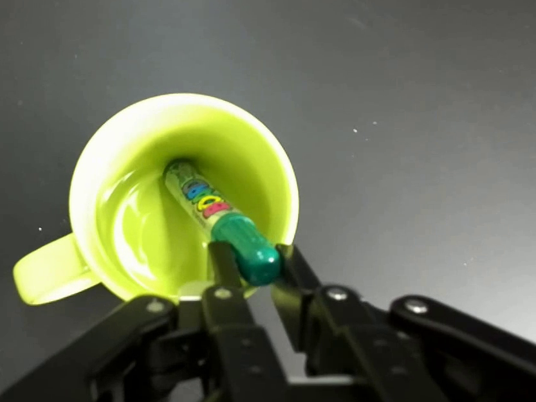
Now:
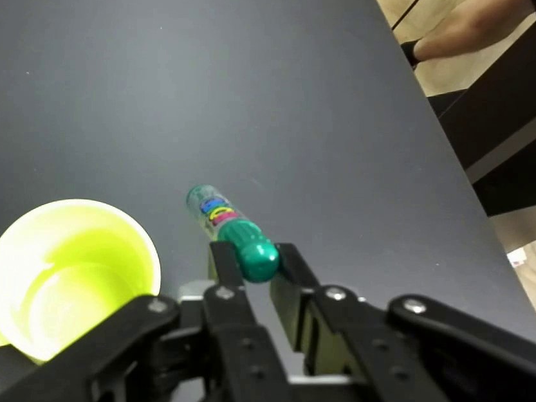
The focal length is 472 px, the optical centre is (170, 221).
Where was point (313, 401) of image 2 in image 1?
on the gripper
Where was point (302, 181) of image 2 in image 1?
[417, 12]
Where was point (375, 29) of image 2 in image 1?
out of view
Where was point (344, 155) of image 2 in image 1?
out of view
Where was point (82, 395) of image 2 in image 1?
on the gripper
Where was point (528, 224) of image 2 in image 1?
out of view
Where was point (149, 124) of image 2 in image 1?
out of view
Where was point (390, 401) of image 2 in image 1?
on the gripper
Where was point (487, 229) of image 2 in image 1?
out of view
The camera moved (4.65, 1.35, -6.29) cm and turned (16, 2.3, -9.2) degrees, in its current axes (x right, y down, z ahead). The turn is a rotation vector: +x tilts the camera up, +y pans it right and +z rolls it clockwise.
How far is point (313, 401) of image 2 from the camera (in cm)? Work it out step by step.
Same point in image 1: it moves with the camera, so can't triangulate
Depth ≈ 9.1 cm
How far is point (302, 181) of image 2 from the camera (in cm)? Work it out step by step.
Same point in image 1: (417, 12)
Lens distortion: small
Corrected for the turn = (417, 12) rotated by (-16, -2.3, 9.2) degrees = (396, 194)
Disparity in x = 396 - 302 = 94 px
Pixels from centre = 396 - 170 = 226 px
Depth = (focal length · move right - pixels from centre · move ahead) / disparity = (472 · 4.65 - 226 · (-6.29)) / 94 = (2194.8 - (-1421.54)) / 94 = 3616.34 / 94 = 38.5 cm
